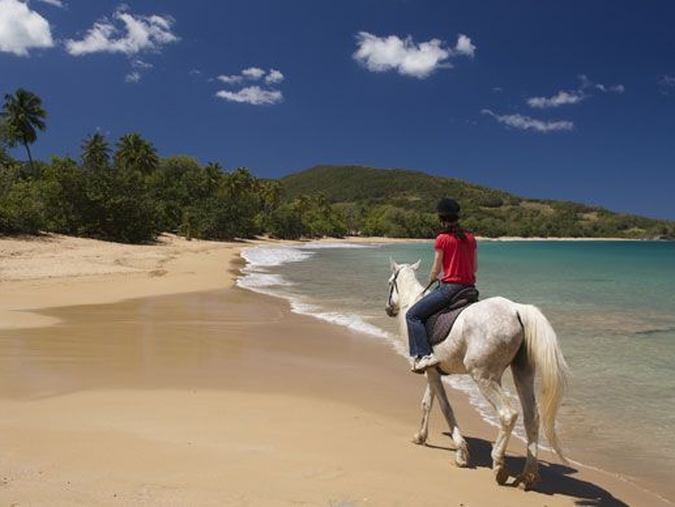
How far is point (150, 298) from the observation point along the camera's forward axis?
14806mm

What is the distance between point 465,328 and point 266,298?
40.0ft

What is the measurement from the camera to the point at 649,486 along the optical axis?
4.75 m

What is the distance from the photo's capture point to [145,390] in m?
6.20

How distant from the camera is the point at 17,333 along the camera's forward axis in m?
8.90

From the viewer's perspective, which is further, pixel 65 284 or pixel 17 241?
pixel 17 241

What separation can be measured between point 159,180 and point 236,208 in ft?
37.9

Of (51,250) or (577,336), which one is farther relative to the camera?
(51,250)

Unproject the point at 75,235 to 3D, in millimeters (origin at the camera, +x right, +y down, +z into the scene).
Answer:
(-22799, -1520, 41445)

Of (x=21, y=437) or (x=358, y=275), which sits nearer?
(x=21, y=437)

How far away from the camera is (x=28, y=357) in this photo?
7347mm

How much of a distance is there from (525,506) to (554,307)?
13827mm

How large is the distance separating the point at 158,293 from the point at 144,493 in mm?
13431

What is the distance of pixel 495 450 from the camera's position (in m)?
4.38

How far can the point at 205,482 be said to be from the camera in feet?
12.2

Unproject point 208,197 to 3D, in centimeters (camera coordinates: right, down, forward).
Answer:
(-1933, -825, 7178)

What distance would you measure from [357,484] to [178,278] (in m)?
18.0

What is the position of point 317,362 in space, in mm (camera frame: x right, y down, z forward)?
(-348, 1892, 8407)

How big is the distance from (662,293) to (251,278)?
1907 centimetres

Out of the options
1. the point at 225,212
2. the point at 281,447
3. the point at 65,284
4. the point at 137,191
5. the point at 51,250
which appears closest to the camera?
the point at 281,447

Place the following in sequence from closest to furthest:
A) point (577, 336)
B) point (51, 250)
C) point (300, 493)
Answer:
point (300, 493) → point (577, 336) → point (51, 250)

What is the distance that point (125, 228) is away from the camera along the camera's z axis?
1756 inches

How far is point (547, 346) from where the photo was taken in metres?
4.39
